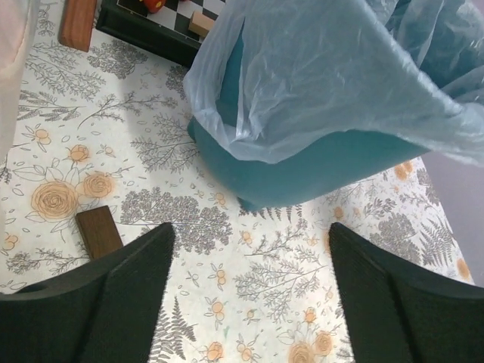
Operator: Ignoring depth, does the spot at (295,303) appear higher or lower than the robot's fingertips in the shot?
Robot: Lower
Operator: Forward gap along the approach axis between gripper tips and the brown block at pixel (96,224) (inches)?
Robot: ~3.5 in
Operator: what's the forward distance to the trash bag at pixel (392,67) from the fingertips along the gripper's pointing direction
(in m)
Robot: ~0.092 m
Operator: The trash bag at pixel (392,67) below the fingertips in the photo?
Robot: No
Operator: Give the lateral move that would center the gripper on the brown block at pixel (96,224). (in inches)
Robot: Left by 6.0 in
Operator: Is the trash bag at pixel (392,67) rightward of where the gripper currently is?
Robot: Yes
